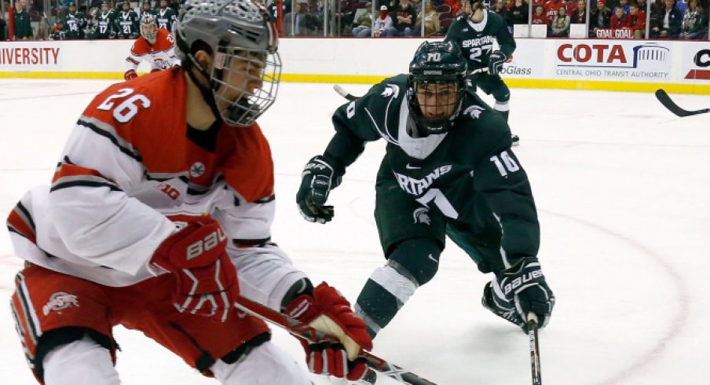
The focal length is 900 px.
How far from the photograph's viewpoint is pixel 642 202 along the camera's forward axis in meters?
4.85

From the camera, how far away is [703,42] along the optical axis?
1034cm

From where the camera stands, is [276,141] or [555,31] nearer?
[276,141]

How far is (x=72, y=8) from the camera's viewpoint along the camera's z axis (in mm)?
14969

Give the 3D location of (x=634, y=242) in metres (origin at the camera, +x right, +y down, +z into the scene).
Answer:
(1.25, 0.22, 4.02)

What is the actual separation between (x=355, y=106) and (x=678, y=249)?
6.17 ft

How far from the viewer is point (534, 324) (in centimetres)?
228

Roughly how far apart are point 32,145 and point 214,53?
18.6 ft

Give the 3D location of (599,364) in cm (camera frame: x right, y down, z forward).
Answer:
(72, 50, 262)

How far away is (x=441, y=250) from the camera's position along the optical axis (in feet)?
8.91

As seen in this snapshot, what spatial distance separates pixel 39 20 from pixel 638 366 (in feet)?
49.0

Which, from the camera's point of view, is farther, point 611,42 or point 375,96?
point 611,42

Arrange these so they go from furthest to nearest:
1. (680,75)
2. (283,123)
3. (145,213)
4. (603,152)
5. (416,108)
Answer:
(680,75) → (283,123) → (603,152) → (416,108) → (145,213)

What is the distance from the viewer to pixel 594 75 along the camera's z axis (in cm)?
1097

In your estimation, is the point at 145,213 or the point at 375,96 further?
the point at 375,96

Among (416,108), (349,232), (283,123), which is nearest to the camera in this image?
(416,108)

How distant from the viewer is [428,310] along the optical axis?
3094mm

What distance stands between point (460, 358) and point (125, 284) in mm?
1221

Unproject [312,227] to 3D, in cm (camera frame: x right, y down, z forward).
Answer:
(-21, 17, 431)

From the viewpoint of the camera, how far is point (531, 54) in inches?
444

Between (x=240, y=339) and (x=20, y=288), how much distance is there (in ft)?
1.45

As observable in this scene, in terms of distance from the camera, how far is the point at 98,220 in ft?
5.04

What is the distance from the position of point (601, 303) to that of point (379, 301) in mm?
1044
